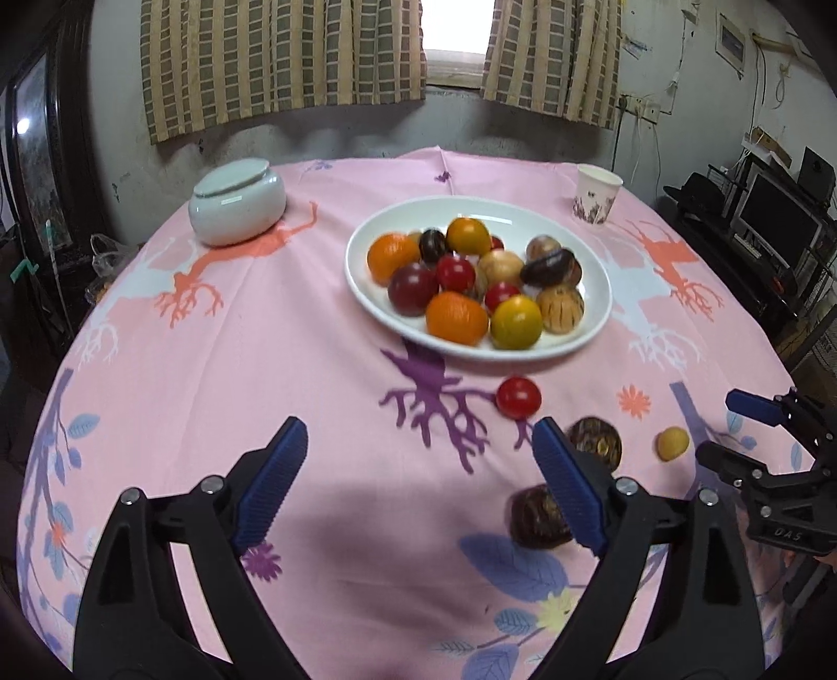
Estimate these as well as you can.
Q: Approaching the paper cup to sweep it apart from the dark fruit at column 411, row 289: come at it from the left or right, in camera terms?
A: Left
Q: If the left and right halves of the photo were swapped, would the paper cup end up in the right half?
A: No
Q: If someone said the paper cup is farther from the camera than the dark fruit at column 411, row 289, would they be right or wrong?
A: Right
